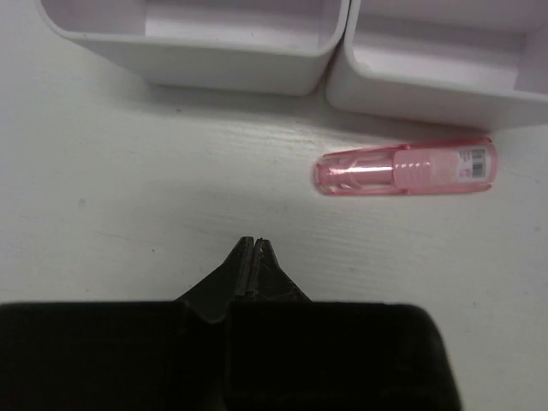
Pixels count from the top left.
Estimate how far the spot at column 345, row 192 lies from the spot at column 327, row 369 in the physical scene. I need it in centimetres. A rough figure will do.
Around 15 centimetres.
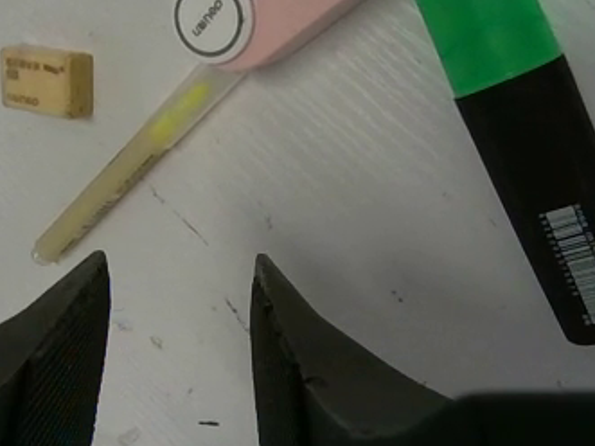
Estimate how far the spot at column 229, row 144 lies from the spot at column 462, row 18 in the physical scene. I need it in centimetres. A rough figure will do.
Around 9 centimetres.
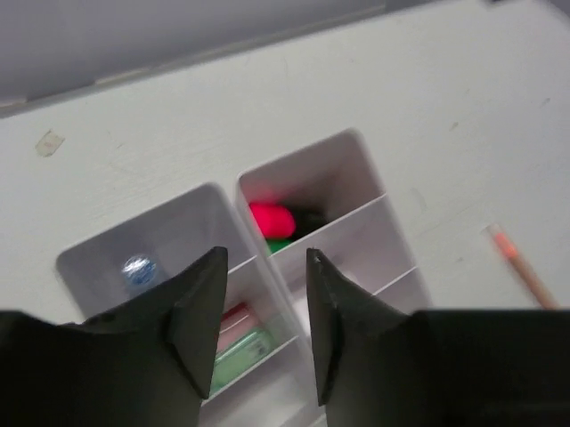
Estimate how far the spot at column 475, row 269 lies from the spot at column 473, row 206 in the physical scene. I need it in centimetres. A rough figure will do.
Around 8 centimetres.
